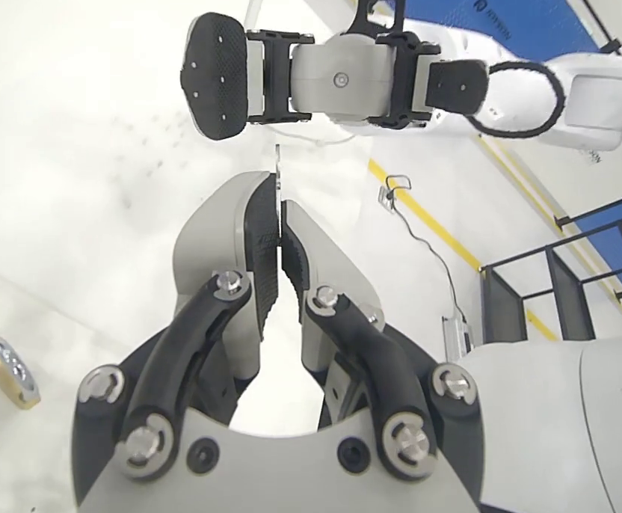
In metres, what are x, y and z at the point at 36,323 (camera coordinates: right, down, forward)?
(-0.175, 0.044, 0.219)

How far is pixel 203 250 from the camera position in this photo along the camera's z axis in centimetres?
9.6

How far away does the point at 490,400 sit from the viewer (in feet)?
1.394

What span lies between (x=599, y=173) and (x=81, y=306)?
3.969 metres

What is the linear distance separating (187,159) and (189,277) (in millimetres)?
269

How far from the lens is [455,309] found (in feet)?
6.515

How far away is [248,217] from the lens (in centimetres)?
10.6

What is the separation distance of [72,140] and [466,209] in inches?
101.30

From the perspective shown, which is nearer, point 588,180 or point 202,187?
point 202,187

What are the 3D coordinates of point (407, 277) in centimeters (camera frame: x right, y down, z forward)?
(47.5, 10.2, 183.4)

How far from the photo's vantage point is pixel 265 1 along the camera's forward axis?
0.514m

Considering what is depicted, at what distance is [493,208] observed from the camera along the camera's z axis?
2.811m

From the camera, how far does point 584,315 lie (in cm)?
177.0

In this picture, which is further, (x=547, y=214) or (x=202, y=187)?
(x=547, y=214)

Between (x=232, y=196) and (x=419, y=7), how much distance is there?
3.007 m

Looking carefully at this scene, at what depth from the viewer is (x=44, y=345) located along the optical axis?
22.0 cm

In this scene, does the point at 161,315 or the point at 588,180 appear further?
the point at 588,180

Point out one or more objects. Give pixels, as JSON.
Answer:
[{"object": "key", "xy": [276, 166]}]
